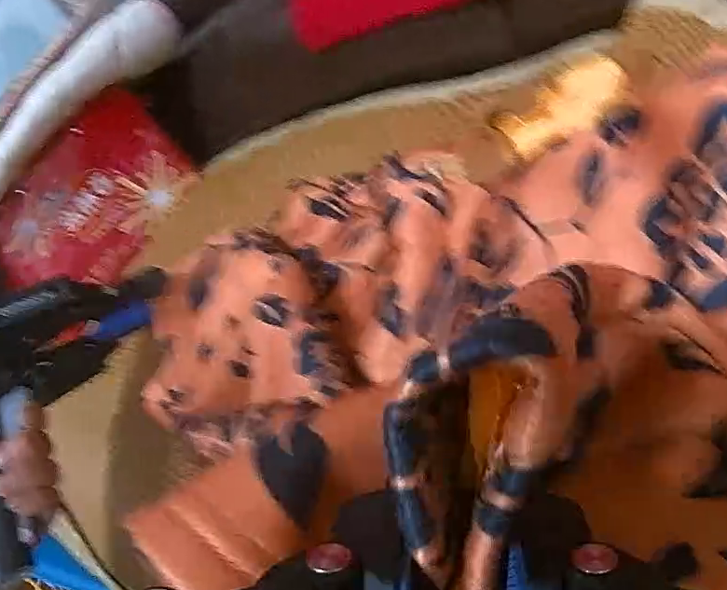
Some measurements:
(1) distance from camera to the spot at pixel (197, 120)? Roughly is fine.
Solution: 73 centimeters
(2) distance from camera to the spot at pixel (425, 5)? Roughly is fine.
Solution: 45 centimeters
(3) distance from camera to the spot at pixel (235, 48)? Roughly is fine.
Solution: 62 centimeters
(4) distance from camera to the spot at pixel (17, 104)? Roughly is fine.
Solution: 56 centimeters
